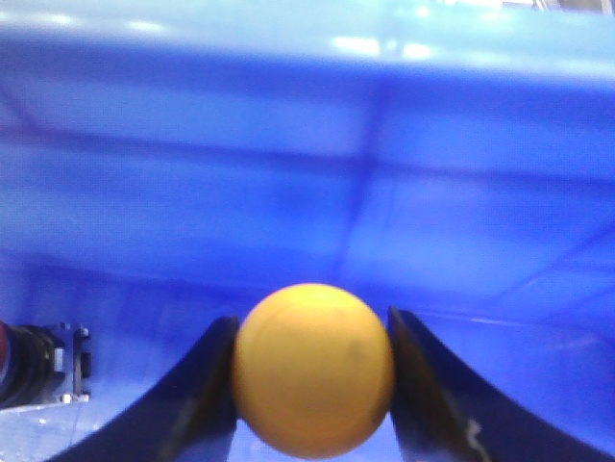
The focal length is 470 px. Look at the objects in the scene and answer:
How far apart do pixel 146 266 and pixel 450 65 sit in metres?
0.15

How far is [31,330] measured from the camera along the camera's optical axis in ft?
0.56

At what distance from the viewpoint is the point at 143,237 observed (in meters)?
0.16

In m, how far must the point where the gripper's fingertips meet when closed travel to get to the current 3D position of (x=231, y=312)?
0.10

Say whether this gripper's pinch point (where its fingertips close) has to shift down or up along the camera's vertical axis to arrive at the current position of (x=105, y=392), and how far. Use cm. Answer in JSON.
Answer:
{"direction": "down", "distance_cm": 4.0}

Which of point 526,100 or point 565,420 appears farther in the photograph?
point 565,420

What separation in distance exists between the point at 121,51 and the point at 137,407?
0.06 m

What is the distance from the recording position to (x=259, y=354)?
9.7cm

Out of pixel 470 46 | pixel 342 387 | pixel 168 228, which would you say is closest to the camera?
pixel 470 46

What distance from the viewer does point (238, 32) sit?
0.07m

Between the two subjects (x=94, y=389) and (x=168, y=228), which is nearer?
(x=168, y=228)

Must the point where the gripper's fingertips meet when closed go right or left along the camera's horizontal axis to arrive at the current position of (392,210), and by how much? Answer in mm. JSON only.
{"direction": "right", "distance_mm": 20}

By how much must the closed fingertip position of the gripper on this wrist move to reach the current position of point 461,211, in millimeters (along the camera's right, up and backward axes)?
(36, 34, -2)

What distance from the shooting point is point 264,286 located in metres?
0.21

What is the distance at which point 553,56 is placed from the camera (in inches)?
2.91

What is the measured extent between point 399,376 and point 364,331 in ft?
0.04

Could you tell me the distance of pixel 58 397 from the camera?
0.18m

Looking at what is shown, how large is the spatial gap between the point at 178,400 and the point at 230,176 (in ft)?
0.18

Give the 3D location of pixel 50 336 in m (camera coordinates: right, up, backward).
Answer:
(-0.094, -0.043, -0.177)

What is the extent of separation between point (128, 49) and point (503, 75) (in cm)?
6.1

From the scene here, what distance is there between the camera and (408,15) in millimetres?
76

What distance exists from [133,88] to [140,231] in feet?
0.26

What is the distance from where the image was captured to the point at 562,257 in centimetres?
13.9

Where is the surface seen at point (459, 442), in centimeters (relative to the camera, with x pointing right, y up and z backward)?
(2.1, -3.1, -6.6)

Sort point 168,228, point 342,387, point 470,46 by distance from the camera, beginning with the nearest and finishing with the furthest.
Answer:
point 470,46
point 342,387
point 168,228

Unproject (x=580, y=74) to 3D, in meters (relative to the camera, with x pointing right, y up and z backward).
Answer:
(0.043, 0.023, -0.074)

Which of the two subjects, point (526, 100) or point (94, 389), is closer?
point (526, 100)
